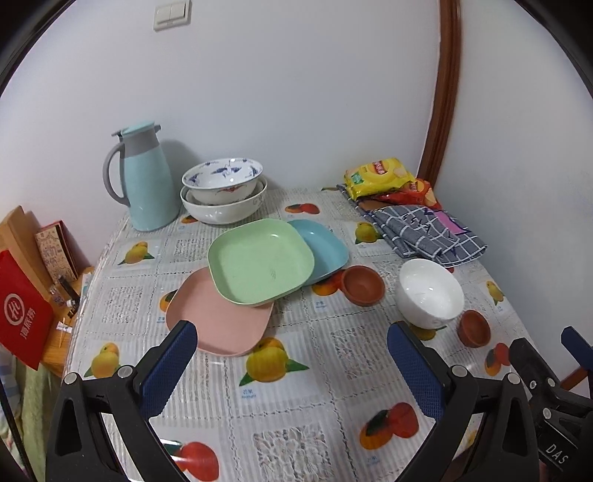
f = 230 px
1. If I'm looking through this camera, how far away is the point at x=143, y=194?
39.7 cm
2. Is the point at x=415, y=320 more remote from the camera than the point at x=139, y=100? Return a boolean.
false
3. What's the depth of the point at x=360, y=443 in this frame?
18.9 cm
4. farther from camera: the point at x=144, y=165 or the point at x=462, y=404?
the point at x=144, y=165
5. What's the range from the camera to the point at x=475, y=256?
42.2 cm
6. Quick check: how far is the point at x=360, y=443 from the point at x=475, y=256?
48.5 cm
